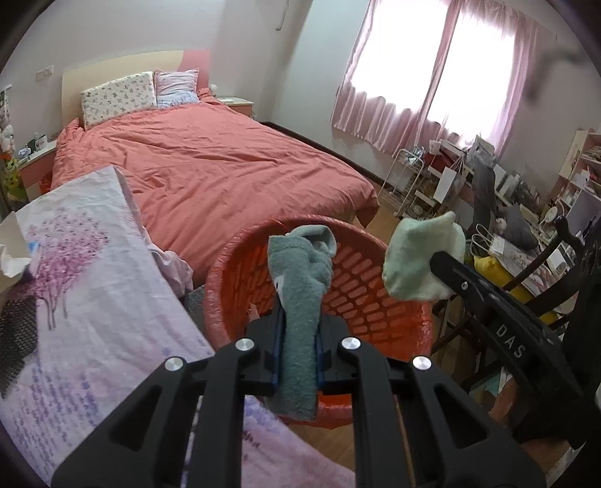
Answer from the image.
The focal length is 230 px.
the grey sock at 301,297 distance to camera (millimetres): 99
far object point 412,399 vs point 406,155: point 406,155
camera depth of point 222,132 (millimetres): 1191
